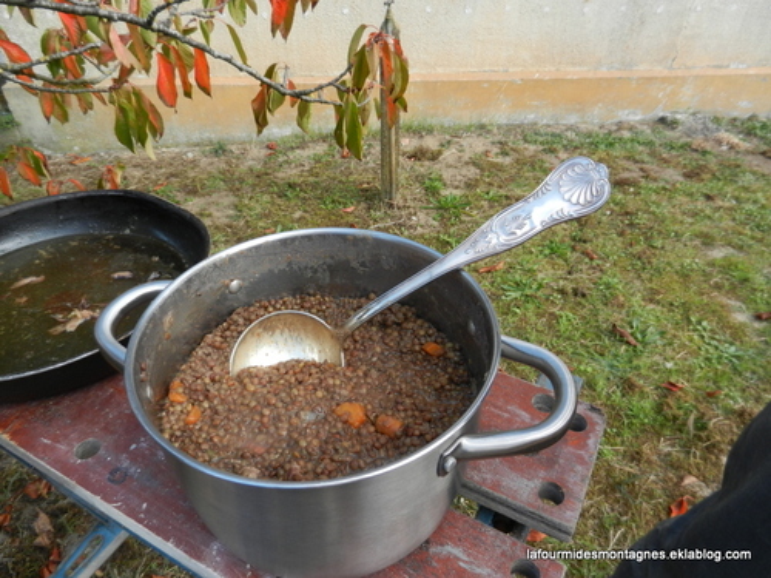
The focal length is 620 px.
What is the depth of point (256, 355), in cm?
54.4
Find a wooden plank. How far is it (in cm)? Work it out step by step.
Position in the image: (538, 472)
Endpoints: (518, 379), (551, 535)
Size in the image = sqrt((551 - 518)^2 + (535 - 379)^2) = 159 px
Physical size ≈ 12.2 cm
Distance from the camera = focal length * physical size / size in the image = 620 * 12.2 / 159 = 47.6 cm
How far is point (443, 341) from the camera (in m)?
0.555
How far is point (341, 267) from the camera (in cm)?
56.8
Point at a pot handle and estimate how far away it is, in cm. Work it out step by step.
Position in the image: (529, 433)
Endpoints: (443, 475), (565, 366)
Size in the image = sqrt((565 - 443)^2 + (475 - 366)^2) = 164 px
Physical size ≈ 10.0 cm
Distance from the camera = focal length * physical size / size in the image = 620 * 10.0 / 164 = 37.8 cm
